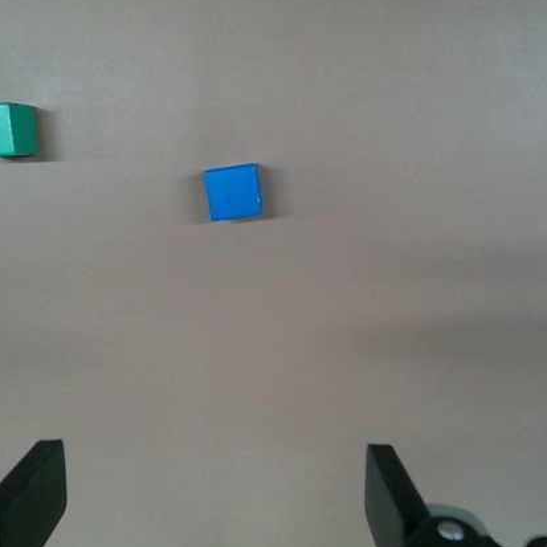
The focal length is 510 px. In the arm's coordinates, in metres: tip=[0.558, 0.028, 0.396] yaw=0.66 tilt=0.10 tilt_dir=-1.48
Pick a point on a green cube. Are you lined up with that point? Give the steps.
Green cube: pixel (0, 129)
Going straight down, the gripper lands at: (262, 249)
Error right in the image ≈ -0.250 m
Error up in the image ≈ 0.127 m
Image right, in the arm's axes = (cos(yaw), sin(yaw)) = (cos(0.66), sin(0.66)) = (0.790, 0.613)
Image up, in the arm's axes = (-sin(yaw), cos(yaw)) = (-0.613, 0.790)
Move = error right × image right + error up × image up = -0.250 × (0.790, 0.613) + 0.127 × (-0.613, 0.790) = (-0.275, -0.053) m
Goal = tip + move = (0.558, 0.028) + (-0.275, -0.053) = (0.283, -0.025) m
Distance to move = √((-0.275)² + (-0.053)²) = 0.280 m
Lined up (within 0.02 m)? 0.280 ≥ 0.02, so no
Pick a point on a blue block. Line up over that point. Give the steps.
Blue block: pixel (232, 187)
Going straight down, the gripper lands at: (262, 249)
Error right in the image ≈ -0.028 m
Error up in the image ≈ 0.068 m
Image right, in the arm's axes = (cos(yaw), sin(yaw)) = (cos(0.66), sin(0.66)) = (0.790, 0.613)
Image up, in the arm's axes = (-sin(yaw), cos(yaw)) = (-0.613, 0.790)
Move = error right × image right + error up × image up = -0.028 × (0.790, 0.613) + 0.068 × (-0.613, 0.790) = (-0.064, 0.037) m
Goal = tip + move = (0.558, 0.028) + (-0.064, 0.037) = (0.494, 0.065) m
Distance to move = √((-0.064)² + 0.037²) = 0.074 m
Lined up before moving (within 0.02 m)? 0.074 ≥ 0.02, so no
